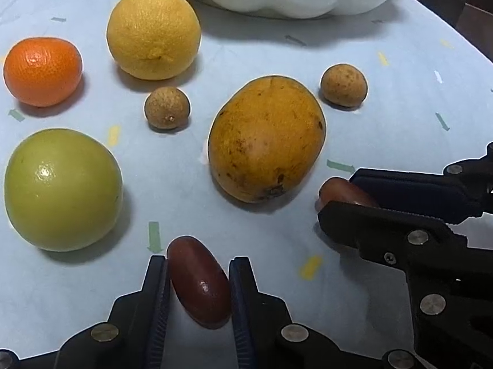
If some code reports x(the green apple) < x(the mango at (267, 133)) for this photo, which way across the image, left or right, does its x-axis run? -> Right
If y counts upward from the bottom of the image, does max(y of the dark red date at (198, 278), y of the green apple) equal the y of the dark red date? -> No
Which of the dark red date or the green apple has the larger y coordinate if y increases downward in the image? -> The dark red date
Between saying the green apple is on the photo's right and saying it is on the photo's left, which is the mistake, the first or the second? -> The first
